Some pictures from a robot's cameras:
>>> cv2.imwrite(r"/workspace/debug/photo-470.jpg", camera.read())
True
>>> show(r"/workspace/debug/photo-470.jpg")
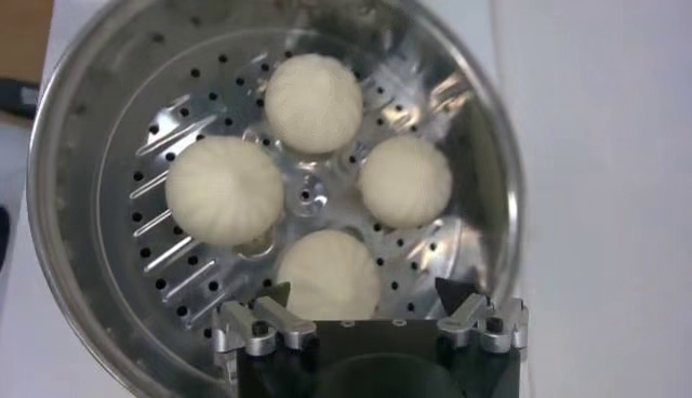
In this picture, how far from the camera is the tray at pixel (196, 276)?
0.246 meters
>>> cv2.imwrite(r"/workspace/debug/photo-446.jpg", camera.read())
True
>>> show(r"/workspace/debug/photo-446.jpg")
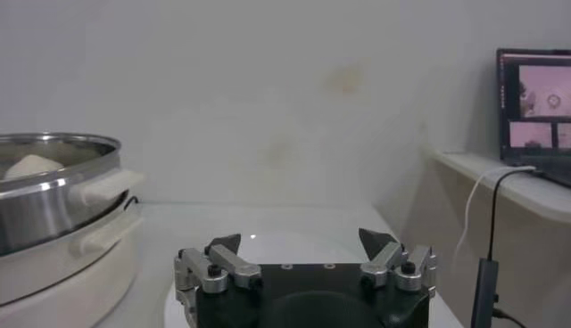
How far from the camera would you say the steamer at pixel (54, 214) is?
0.313 meters
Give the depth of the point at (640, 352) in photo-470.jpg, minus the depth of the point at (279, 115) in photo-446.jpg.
-0.341 meters
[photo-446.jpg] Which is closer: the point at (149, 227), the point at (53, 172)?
The point at (53, 172)
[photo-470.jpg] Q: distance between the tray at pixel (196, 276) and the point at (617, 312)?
0.417 meters
